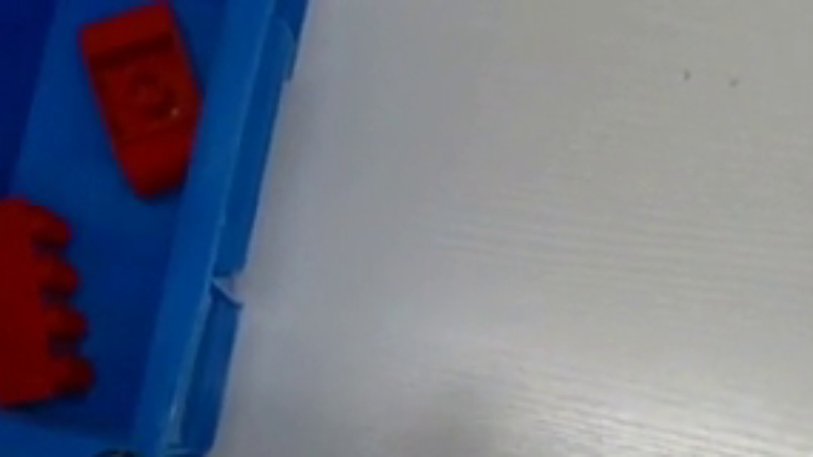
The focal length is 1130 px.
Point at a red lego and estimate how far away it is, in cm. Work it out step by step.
Location: (29, 318)
Edges: (14, 197), (43, 398)
Size in the image = √((43 - 14)² + (398 - 197)²) = 203 px
True size ≈ 6.4 cm
Distance from the camera = focal length × true size / size in the image = 1130 × 6.4 / 203 = 35.6 cm
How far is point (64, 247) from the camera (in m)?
0.378
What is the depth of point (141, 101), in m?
0.367
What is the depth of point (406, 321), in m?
0.384
